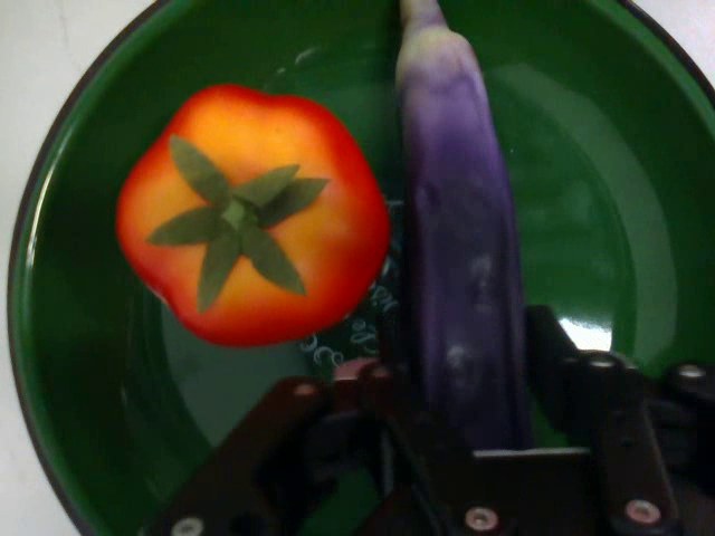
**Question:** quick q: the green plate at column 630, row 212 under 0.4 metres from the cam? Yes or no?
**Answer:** yes

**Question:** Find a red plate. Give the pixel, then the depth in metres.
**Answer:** not visible

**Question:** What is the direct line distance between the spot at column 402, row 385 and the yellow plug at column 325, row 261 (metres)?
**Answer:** not in the image

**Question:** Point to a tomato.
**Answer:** column 250, row 228

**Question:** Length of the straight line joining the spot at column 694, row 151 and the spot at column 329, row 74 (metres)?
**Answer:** 0.115

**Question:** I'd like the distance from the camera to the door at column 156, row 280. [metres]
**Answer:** not in view

